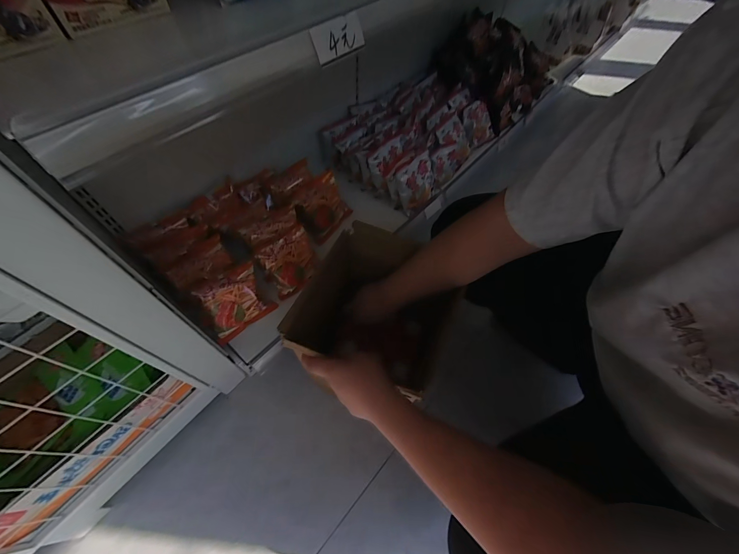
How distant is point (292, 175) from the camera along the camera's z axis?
0.791 metres

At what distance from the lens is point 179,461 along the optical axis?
2.116ft

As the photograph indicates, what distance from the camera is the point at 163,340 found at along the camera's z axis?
18.63 inches

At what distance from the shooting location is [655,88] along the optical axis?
0.245 metres

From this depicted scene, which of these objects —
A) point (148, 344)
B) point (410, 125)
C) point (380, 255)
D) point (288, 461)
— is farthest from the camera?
point (410, 125)

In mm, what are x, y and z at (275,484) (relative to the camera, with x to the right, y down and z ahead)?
(-197, 435, 657)

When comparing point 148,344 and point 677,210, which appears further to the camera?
point 148,344

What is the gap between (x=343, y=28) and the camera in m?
0.369

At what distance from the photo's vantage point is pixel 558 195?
1.083 ft

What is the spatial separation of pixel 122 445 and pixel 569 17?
226.1 centimetres

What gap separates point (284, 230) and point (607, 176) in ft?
1.987

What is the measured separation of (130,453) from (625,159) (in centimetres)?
84.5

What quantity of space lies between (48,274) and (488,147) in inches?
46.29

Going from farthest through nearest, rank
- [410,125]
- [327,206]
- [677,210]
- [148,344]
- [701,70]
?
[410,125] → [327,206] → [148,344] → [677,210] → [701,70]

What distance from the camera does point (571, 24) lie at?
149.2 centimetres

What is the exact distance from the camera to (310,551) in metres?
0.609

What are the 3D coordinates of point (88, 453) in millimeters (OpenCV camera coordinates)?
(-441, 276, 492)

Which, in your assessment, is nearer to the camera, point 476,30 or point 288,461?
point 288,461

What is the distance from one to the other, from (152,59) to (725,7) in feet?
1.662

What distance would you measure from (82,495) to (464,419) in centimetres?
75.9

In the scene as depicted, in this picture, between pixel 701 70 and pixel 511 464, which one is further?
pixel 511 464

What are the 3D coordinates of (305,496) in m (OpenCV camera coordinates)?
(-0.133, 0.458, 0.653)

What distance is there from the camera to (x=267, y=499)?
2.103ft
